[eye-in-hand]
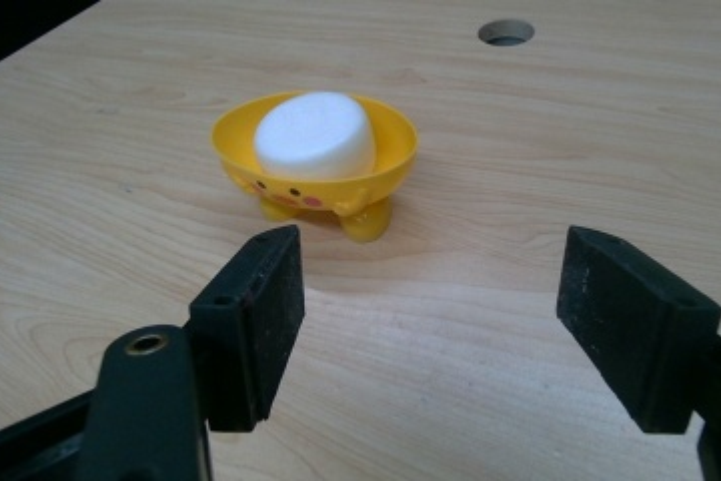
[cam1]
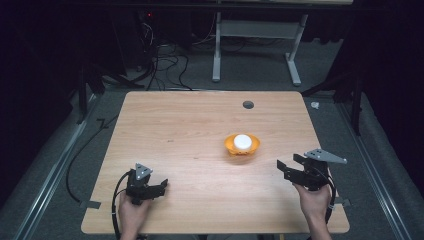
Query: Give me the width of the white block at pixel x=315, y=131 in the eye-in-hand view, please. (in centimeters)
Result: around 6.3 cm
